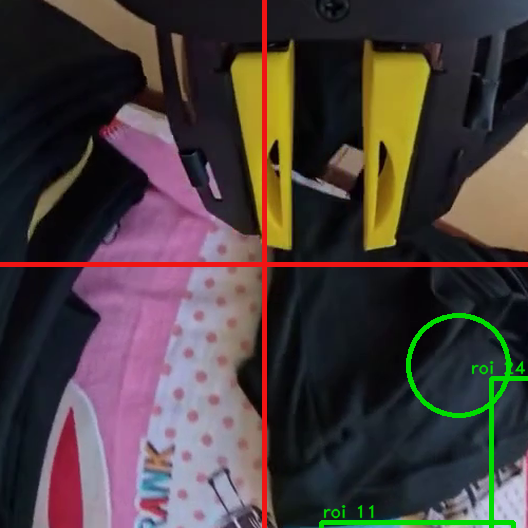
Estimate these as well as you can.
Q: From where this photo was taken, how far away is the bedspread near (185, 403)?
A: Estimated at 22.4 cm.
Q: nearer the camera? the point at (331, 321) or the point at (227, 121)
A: The nearer one is the point at (227, 121).
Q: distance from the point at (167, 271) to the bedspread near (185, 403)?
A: That's roughly 10.8 cm.
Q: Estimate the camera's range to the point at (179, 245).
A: The depth is 26.1 cm.
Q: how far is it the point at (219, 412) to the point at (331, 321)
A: The distance is about 12.4 cm.
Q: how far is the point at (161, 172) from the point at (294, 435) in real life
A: Roughly 24.3 cm.
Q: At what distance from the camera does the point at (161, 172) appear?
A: I'd estimate 24.5 cm.
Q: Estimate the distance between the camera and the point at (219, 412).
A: Its depth is about 22.8 cm.
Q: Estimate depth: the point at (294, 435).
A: 22.0 cm from the camera.
